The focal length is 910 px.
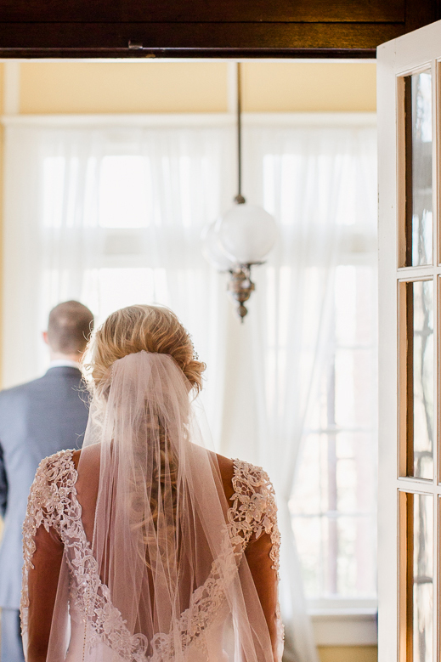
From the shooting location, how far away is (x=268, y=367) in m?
4.91

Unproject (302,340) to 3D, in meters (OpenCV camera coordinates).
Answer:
(0.43, 0.05, 4.90)

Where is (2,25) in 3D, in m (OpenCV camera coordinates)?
(-0.55, -0.78, 2.25)

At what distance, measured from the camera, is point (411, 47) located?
2.16m

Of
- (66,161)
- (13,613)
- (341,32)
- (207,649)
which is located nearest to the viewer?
(207,649)

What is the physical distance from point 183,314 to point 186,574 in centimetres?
302

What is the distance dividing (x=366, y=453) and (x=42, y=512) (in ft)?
10.6

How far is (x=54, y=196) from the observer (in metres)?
4.84

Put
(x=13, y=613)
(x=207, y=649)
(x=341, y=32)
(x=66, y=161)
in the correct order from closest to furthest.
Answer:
(x=207, y=649) → (x=341, y=32) → (x=13, y=613) → (x=66, y=161)

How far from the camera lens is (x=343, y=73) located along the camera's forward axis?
4952mm

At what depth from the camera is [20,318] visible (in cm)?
483

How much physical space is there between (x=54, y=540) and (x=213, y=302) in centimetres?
303

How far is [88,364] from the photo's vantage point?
205cm

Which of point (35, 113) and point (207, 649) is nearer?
point (207, 649)

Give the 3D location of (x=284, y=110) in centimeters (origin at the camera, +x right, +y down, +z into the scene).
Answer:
(35, -121, 495)

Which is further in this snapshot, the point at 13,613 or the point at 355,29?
the point at 13,613

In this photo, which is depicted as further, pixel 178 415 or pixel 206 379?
pixel 206 379

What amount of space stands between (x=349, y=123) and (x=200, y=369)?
320 cm

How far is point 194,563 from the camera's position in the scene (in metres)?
1.92

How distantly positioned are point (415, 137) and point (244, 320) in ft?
8.95

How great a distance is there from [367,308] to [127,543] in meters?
3.28

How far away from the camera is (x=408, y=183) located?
219 cm

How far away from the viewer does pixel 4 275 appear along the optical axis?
4829 millimetres
